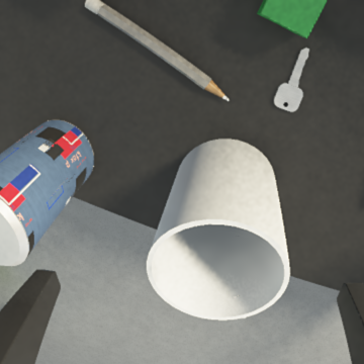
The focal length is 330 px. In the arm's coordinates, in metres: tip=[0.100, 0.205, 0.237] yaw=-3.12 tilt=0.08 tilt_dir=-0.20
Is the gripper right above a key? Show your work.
Key: pixel (291, 87)
Spot straight below the gripper: (224, 109)
Gap right in the picture: about 0.049 m
Gap up in the picture: about 0.022 m
Picture right, in the arm's axes = (cos(yaw), sin(yaw)) = (cos(-3.12), sin(-3.12)) = (-1.000, -0.022)
Picture up, in the arm's axes = (-sin(yaw), cos(yaw)) = (0.022, -1.000)
Move = gap right * picture right + gap up * picture up = 0.049 * (-1.000, -0.022) + 0.022 * (0.022, -1.000) = (-0.049, -0.023) m
New position = tip + move = (0.100, 0.205) + (-0.049, -0.023) = (0.051, 0.182) m
Length of the move = sqrt((-0.049)^2 + (-0.023)^2) = 0.054 m
Lined up (within 0.02 m)? 0.054 >= 0.02, so no
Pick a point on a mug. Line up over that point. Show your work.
Mug: pixel (220, 253)
Spot straight below the gripper: (224, 109)
Gap right in the picture: about 0.006 m
Gap up in the picture: about -0.107 m
Picture right, in the arm's axes = (cos(yaw), sin(yaw)) = (cos(-3.12), sin(-3.12)) = (-1.000, -0.022)
Picture up, in the arm's axes = (-sin(yaw), cos(yaw)) = (0.022, -1.000)
Move = gap right * picture right + gap up * picture up = 0.006 * (-1.000, -0.022) + (-0.107) * (0.022, -1.000) = (-0.008, 0.107) m
New position = tip + move = (0.100, 0.205) + (-0.008, 0.107) = (0.092, 0.312) m
Length of the move = sqrt((-0.008)^2 + 0.107^2) = 0.107 m
Already lined up (within 0.02 m)? 0.107 >= 0.02, so no
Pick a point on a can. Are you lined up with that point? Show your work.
Can: pixel (22, 192)
Spot straight below the gripper: (224, 109)
Gap right in the picture: about -0.118 m
Gap up in the picture: about -0.025 m
Picture right, in the arm's axes = (cos(yaw), sin(yaw)) = (cos(-3.12), sin(-3.12)) = (-1.000, -0.022)
Picture up, in the arm's axes = (-sin(yaw), cos(yaw)) = (0.022, -1.000)
Move = gap right * picture right + gap up * picture up = -0.118 * (-1.000, -0.022) + (-0.025) * (0.022, -1.000) = (0.117, 0.028) m
New position = tip + move = (0.100, 0.205) + (0.117, 0.028) = (0.217, 0.233) m
Length of the move = sqrt(0.117^2 + 0.028^2) = 0.120 m
Lined up (within 0.02 m)? 0.120 >= 0.02, so no
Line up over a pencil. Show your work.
Pencil: pixel (154, 45)
Spot straight below the gripper: (224, 109)
Gap right in the picture: about -0.052 m
Gap up in the picture: about 0.049 m
Picture right, in the arm's axes = (cos(yaw), sin(yaw)) = (cos(-3.12), sin(-3.12)) = (-1.000, -0.022)
Picture up, in the arm's axes = (-sin(yaw), cos(yaw)) = (0.022, -1.000)
Move = gap right * picture right + gap up * picture up = -0.052 * (-1.000, -0.022) + 0.049 * (0.022, -1.000) = (0.053, -0.048) m
New position = tip + move = (0.100, 0.205) + (0.053, -0.048) = (0.153, 0.157) m
Length of the move = sqrt(0.053^2 + (-0.048)^2) = 0.072 m
Already lined up (within 0.02 m)? 0.072 >= 0.02, so no
